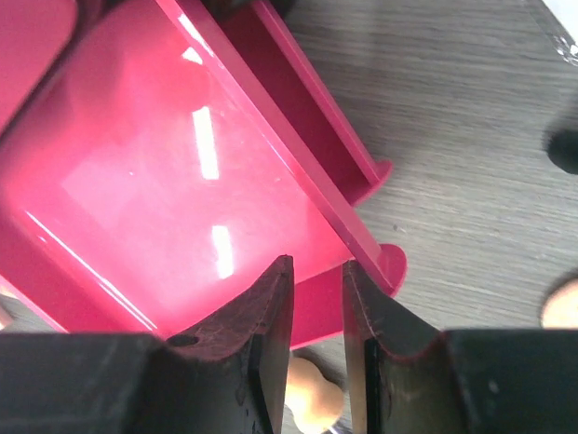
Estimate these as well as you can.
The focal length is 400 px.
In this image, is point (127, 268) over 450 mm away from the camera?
no
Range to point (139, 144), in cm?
Somewhere near 18.5 cm.
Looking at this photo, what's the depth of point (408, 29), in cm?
Point (408, 29) sits about 18.2 cm away.
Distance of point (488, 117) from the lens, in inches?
Somewhere near 7.2 in.
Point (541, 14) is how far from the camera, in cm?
The depth is 16.0 cm.
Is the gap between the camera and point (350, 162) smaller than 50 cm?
yes
